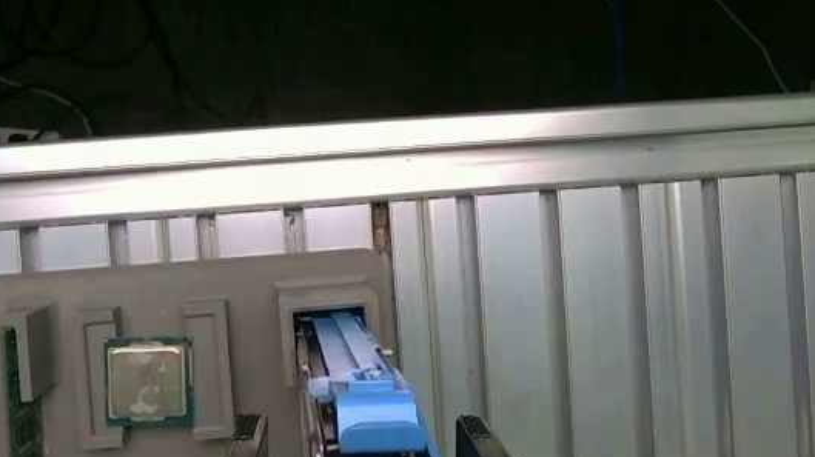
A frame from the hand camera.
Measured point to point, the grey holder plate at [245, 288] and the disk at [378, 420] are 0.15 metres apart.
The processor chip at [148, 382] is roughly 0.04 metres across.
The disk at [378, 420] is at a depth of 0.13 metres.
